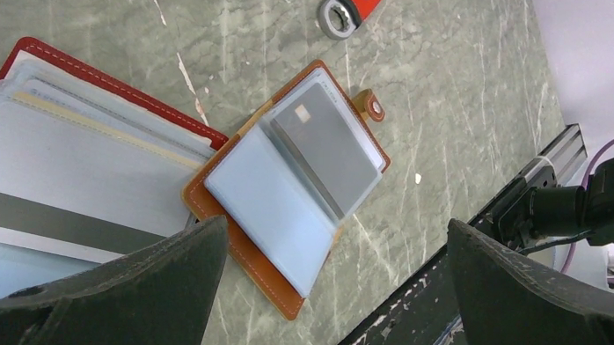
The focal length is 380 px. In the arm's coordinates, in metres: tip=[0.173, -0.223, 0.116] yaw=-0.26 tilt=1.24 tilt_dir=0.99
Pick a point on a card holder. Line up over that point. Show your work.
Card holder: at (203, 205)
Spot straight below the gripper: (244, 235)
Gap right in the image ≈ -0.023 m
Gap up in the image ≈ 0.013 m
Image right, in the arm's axes = (cos(yaw), sin(yaw)) = (cos(-0.26), sin(-0.26)) = (0.966, -0.257)
Image up, in the arm's axes = (-sin(yaw), cos(yaw)) = (0.257, 0.966)
Move = gap right × image right + gap up × image up = -0.023 × (0.966, -0.257) + 0.013 × (0.257, 0.966) = (-0.019, 0.018) m
New position = tip + move = (0.173, -0.223) + (-0.019, 0.018) = (0.154, -0.205) m
Distance to move = √((-0.019)² + 0.018²) = 0.026 m
Already lined up (within 0.02 m)? 0.026 ≥ 0.02, so no
